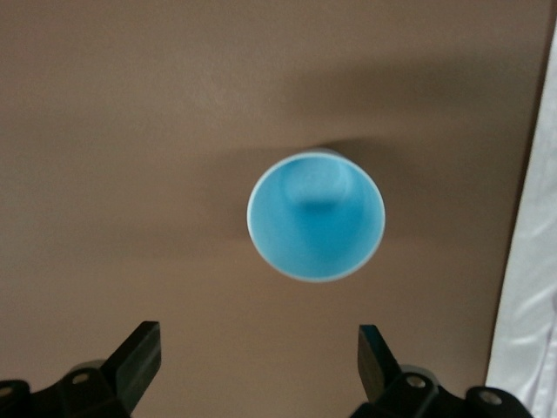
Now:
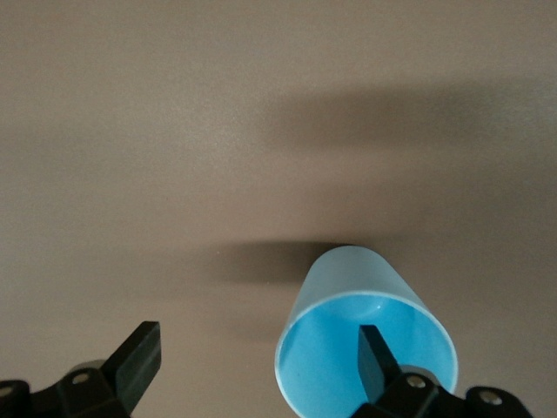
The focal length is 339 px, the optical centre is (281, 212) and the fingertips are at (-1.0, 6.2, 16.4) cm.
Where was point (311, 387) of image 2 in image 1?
[278, 245]
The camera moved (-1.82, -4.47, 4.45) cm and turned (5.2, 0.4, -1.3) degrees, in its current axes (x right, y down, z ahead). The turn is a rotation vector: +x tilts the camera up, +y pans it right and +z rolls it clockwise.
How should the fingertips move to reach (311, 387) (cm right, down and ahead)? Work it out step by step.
In image 1: (278, 245)
Lens distortion: small
With the camera's turn undone = (278, 245) rotated by (-5.2, -0.4, 1.3) degrees = (274, 276)
Shift in y = 276 - 387 = -111 px
Pixels from centre = 276 - 212 = 64 px
Depth = (focal length * move down - pixels from centre * move ahead) / shift = (339 * (-4.47) - 64 * 4.45) / (-111) = (-1515.33 - 284.8) / (-111) = -1800.13 / (-111) = 16.2 cm
Right of the camera = (x - centre x) * depth / focal length = (311 - 281) * 16.2 / 339 = 1.4 cm
Down from the camera = (y - centre y) * depth / focal length = (387 - 212) * 16.2 / 339 = 8.4 cm
From the fingertips = (right, down, depth) - fingertips = (1.4, 8.4, 16.2) - (-1.0, 6.2, 16.4) = (2.4, 2.2, -0.2) cm
Between the fingers? no
